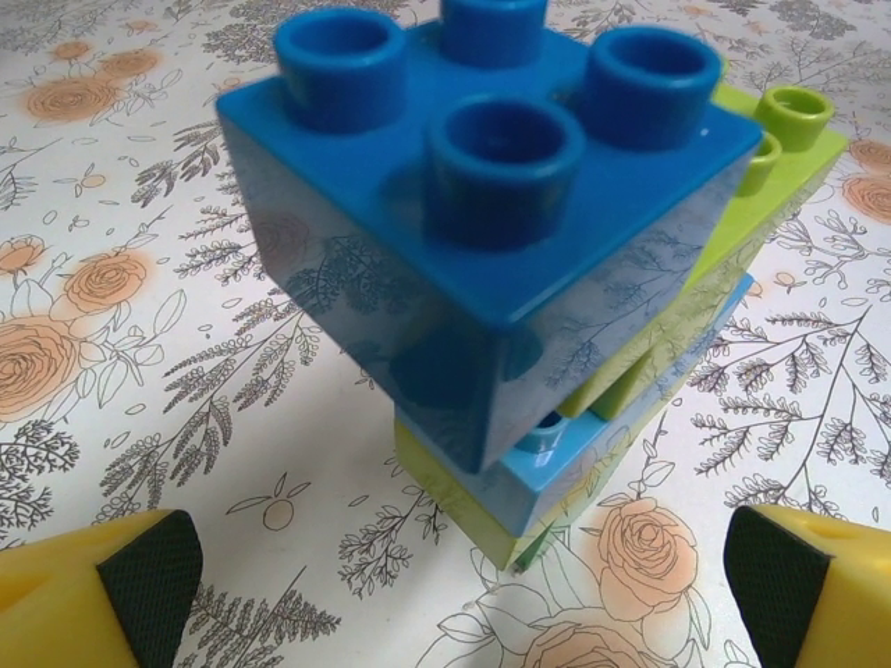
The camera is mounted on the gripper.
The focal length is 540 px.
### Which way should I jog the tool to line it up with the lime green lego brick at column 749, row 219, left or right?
right

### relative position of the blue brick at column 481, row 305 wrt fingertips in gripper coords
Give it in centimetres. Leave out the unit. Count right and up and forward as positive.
0.0, 5.8, -3.7

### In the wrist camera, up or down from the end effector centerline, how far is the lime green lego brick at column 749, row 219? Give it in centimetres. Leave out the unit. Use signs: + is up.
5.6

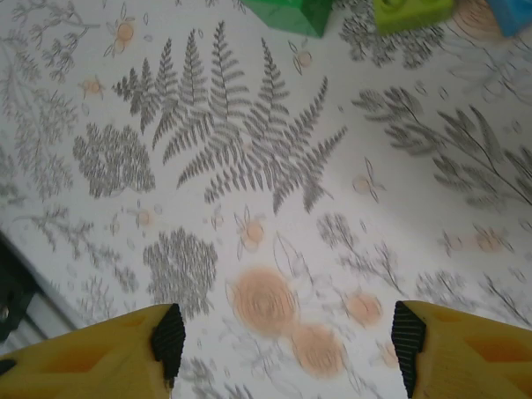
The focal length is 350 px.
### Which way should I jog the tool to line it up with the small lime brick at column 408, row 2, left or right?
right

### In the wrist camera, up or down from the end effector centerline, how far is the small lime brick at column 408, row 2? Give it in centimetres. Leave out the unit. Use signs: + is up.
8.2

